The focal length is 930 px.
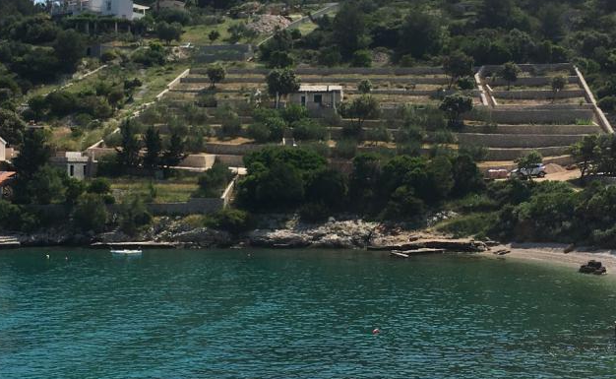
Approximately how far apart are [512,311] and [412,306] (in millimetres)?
4983

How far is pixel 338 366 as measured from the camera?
35978mm

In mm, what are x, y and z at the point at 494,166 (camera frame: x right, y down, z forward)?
(15658, -1833, 79197)

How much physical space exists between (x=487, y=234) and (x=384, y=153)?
1336 centimetres

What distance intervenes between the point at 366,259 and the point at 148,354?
95.9 ft

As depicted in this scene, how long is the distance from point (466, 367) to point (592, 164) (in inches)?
1727

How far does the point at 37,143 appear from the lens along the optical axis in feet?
251

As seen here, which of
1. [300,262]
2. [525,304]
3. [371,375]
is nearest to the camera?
[371,375]

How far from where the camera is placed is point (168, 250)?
70.3 metres

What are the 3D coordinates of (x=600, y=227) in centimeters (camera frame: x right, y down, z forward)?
(1993, 267, 6405)

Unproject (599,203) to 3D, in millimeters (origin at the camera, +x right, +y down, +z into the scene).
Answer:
(19912, 999, 64346)

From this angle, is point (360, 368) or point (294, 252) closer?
point (360, 368)

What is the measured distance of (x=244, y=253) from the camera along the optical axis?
224 feet

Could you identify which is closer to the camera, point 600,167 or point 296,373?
point 296,373

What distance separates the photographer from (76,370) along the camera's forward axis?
116 feet

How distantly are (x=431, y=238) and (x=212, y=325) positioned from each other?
96.7ft

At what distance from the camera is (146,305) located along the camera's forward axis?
4833cm

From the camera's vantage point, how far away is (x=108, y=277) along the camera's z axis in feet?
190

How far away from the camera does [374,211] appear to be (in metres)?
74.8

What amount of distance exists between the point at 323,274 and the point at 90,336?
66.5ft

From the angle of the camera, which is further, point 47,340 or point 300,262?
point 300,262

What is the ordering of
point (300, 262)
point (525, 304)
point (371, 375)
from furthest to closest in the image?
point (300, 262)
point (525, 304)
point (371, 375)

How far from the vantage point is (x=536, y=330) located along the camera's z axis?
137ft
